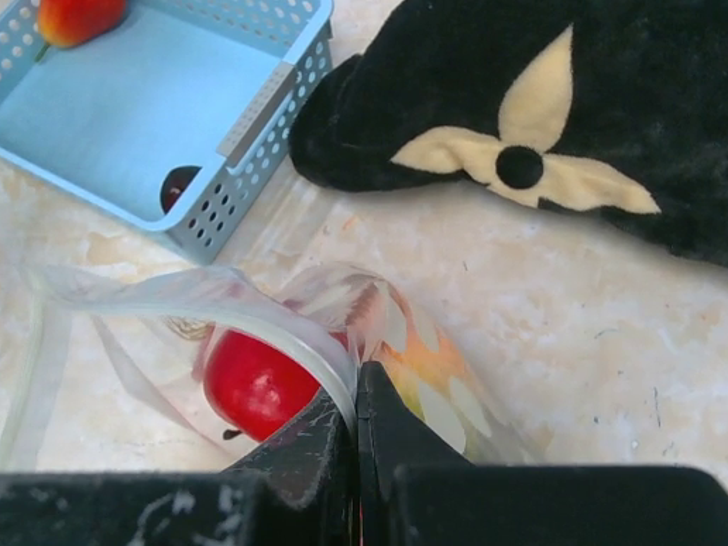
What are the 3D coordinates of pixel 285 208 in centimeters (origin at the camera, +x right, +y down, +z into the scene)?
(-6.0, -4.9, 42.6)

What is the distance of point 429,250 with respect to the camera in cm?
39.8

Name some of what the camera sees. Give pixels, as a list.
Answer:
- red food (254, 381)
- zipper (271, 329)

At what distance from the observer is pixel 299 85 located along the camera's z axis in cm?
40.5

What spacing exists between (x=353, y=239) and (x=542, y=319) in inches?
5.71

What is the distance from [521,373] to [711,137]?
17.2 centimetres

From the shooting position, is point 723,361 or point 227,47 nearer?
point 723,361

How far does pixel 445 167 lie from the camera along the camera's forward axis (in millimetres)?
366

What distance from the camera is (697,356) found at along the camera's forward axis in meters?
0.346

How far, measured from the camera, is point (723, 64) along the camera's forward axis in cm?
25.4

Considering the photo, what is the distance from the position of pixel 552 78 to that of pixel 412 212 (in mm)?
148

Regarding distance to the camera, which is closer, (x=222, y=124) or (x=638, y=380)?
(x=638, y=380)

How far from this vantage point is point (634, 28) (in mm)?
264

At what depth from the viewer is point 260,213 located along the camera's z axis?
1.401ft

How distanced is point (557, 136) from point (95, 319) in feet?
1.113

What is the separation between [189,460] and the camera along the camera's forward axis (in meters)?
0.363

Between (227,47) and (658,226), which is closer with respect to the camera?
(658,226)

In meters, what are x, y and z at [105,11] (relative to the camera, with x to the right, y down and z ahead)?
(-0.226, -0.228, 0.493)
